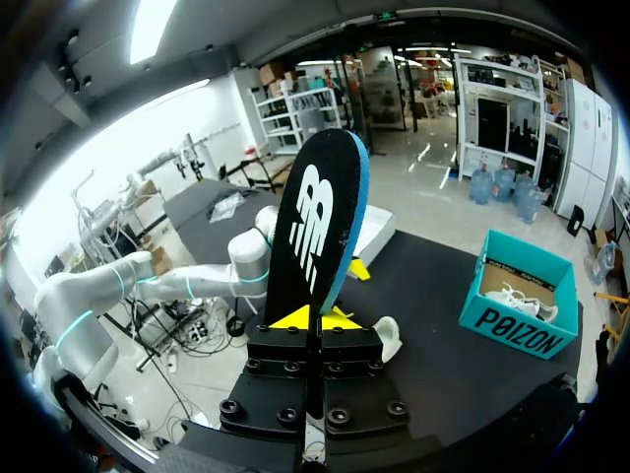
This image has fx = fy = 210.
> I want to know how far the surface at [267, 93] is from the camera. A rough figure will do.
approximately 4.5 metres
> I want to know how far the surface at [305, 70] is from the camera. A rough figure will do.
approximately 3.8 metres
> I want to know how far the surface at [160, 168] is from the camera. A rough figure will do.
approximately 3.3 metres
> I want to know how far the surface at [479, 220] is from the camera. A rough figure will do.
approximately 1.8 metres
